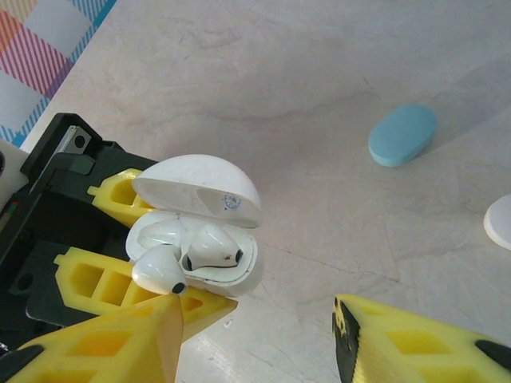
The estimate for the length of the light blue oval case is 62mm.
The physical width of the light blue oval case comes out to 43mm.
The depth at the light blue oval case is 269mm.
